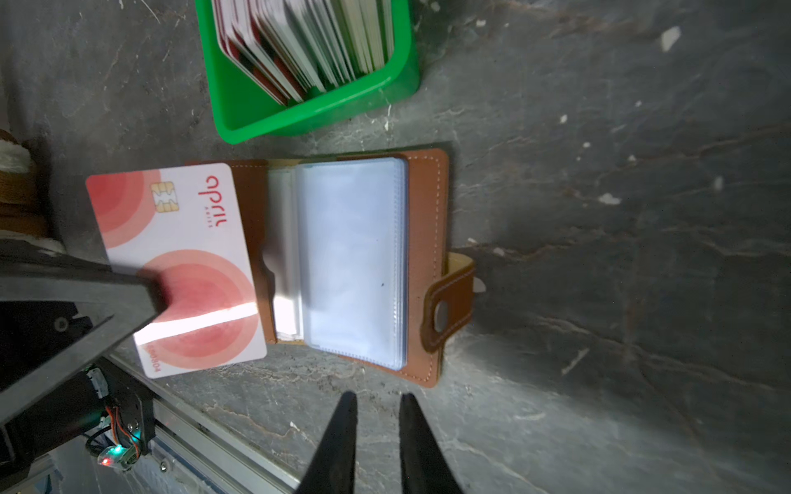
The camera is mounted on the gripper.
<question>Which half of the picture (right or left) would you mask so that the part of the small green tray near x=245, y=117 disappears?</question>
<answer>left</answer>
<question>If you ran np.flipud on the photo, which side would the small green tray near x=245, y=117 appear on, left or right?</question>
<answer>left</answer>
